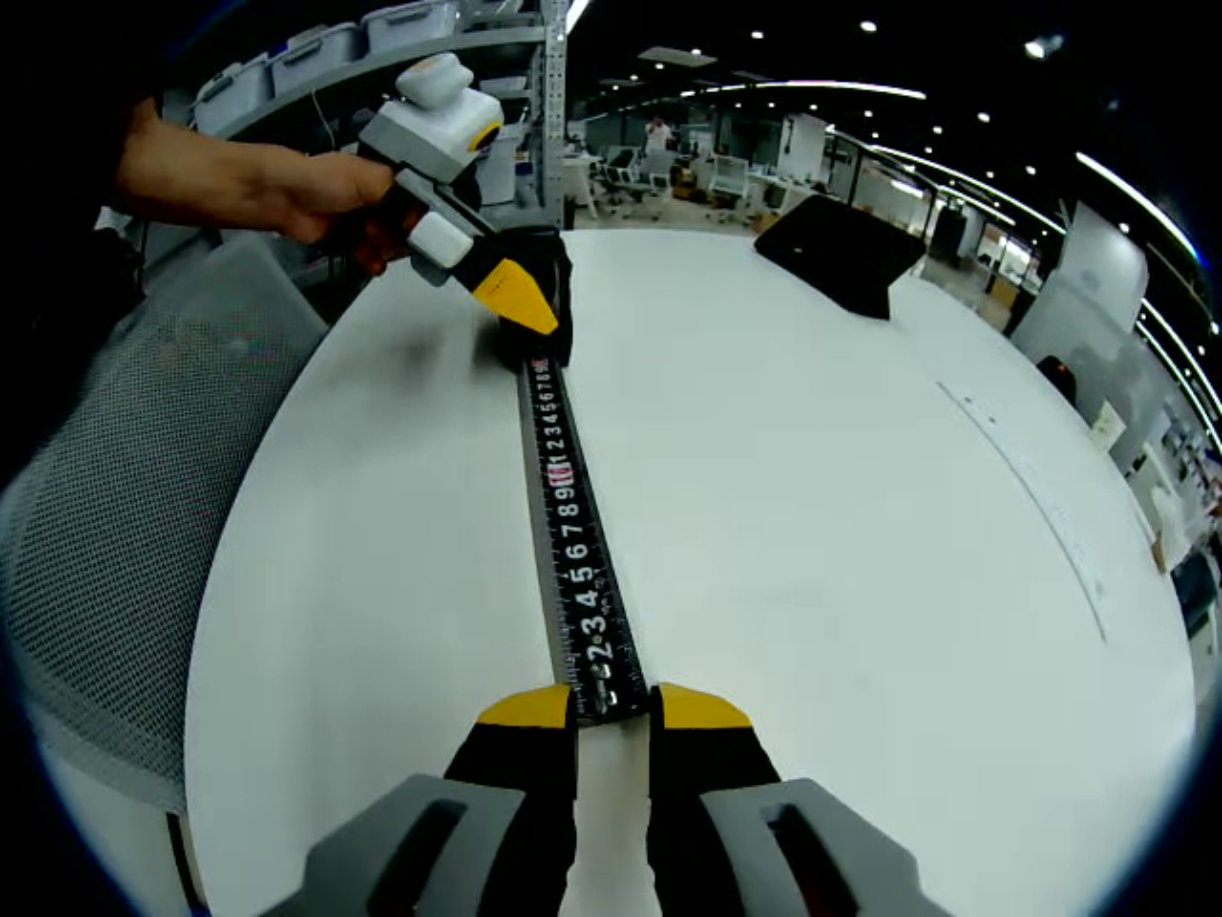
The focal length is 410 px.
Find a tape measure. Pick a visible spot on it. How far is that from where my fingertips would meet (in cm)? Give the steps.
Where the fingertips would meet: pixel (628, 670), depth ≈ 12.5 cm
Tape measure: pixel (587, 619), depth ≈ 12.9 cm
Ahead = object depth - fingertip depth = 12.9 - 12.5 = 0.4 cm
Right of the fingertips ≈ -1.4 cm
Down from the fingertips ≈ -1.8 cm
Distance = √(ahead² + right² + down²) = √(0.4² + (-1.4)² + (-1.8)²) = 2.3 cm
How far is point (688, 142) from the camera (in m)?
3.680
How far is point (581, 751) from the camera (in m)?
0.113
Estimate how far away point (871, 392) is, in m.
0.266
